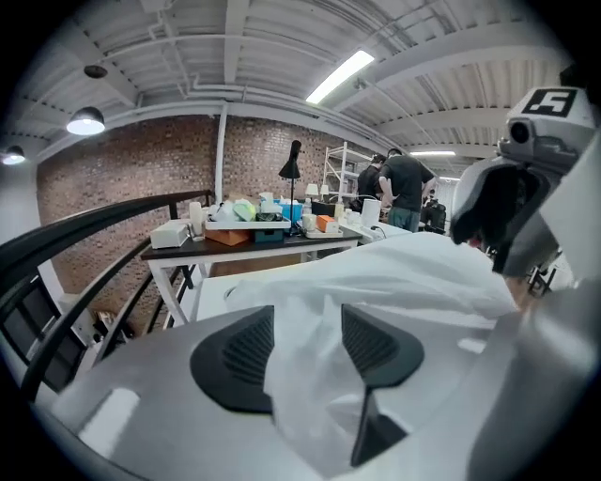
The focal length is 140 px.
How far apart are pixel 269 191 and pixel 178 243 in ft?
7.685

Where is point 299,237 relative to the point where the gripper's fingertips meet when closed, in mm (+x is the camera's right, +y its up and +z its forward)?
(-35, 50, 657)

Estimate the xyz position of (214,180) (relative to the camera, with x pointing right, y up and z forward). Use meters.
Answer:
(-1.590, 0.994, 2.193)

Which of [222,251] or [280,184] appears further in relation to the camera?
[280,184]

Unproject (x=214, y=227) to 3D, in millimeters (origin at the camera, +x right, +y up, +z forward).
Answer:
(-363, 36, 521)

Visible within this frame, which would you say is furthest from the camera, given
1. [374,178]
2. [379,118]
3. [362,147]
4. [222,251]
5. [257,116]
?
[362,147]

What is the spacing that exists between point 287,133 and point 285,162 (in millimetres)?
583

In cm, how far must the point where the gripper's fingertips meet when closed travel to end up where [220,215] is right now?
58.3

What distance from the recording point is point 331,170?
2968 millimetres

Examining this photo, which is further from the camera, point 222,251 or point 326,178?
point 326,178

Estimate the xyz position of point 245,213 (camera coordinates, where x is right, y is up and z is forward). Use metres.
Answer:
(-0.262, 0.103, 0.607)

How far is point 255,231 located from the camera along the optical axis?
63.5cm

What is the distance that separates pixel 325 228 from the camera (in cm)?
82.0

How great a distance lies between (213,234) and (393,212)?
65.43 inches

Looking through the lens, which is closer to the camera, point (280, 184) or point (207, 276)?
point (207, 276)

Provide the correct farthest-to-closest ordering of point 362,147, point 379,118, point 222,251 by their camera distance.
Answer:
1. point 362,147
2. point 379,118
3. point 222,251

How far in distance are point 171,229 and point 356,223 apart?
3.934ft

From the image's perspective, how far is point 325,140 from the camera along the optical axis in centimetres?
277.6

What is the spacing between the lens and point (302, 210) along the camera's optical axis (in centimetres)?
110.4

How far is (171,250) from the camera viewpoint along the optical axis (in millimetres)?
484

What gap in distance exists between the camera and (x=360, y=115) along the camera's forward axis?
2.565 metres

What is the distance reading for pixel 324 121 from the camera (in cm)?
258.6

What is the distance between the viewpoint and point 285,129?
239.0 cm

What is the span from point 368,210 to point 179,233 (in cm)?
114.8

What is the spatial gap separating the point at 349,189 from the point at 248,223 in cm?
279.5

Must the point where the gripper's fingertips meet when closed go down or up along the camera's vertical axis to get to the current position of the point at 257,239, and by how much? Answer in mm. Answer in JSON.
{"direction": "up", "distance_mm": 42}

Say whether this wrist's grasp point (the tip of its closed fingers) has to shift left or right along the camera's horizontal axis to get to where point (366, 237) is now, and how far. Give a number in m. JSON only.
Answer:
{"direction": "right", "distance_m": 0.393}
